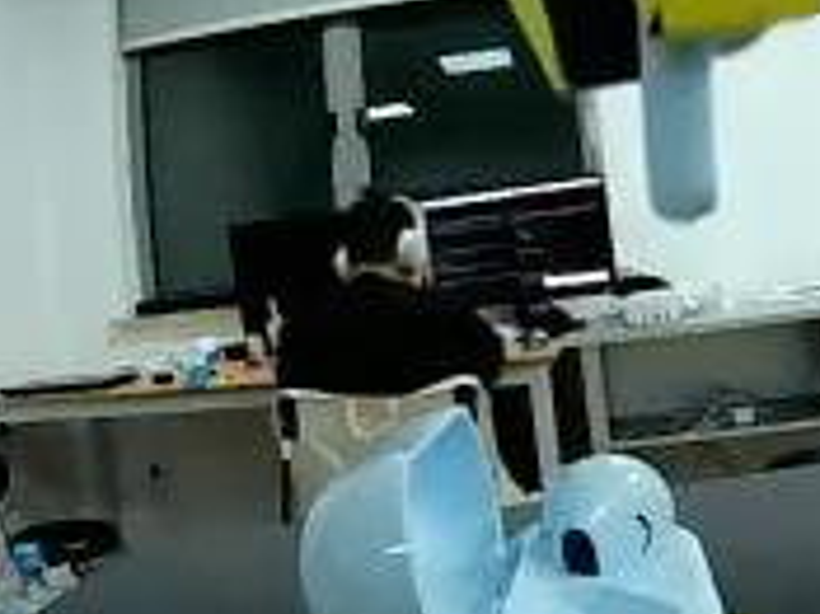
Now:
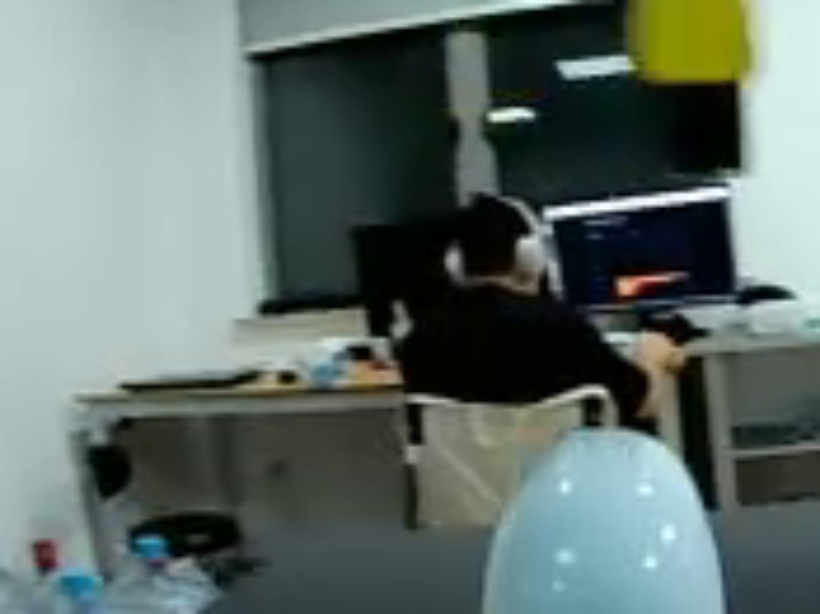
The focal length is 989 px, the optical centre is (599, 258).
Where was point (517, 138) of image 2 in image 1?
[394, 133]
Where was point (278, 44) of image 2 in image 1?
[154, 41]
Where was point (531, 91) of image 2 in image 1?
[409, 87]
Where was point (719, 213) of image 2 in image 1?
[596, 203]
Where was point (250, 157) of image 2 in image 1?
[126, 156]
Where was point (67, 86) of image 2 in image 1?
out of view
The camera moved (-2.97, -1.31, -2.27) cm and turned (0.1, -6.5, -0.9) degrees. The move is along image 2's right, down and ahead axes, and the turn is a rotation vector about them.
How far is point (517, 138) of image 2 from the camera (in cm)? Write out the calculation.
Same point in image 1: (394, 133)
Lens distortion: small
Without the rotation = (394, 133) rotated by (-0.1, 6.5, 0.9) degrees = (511, 135)
Shift in x = 511 − 517 = -6 px, too small to triangulate
Depth ≈ 306.5 cm
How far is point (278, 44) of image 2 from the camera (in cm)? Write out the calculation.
Same point in image 1: (154, 41)
Lens distortion: too large to triangulate
Depth ≈ 312.1 cm
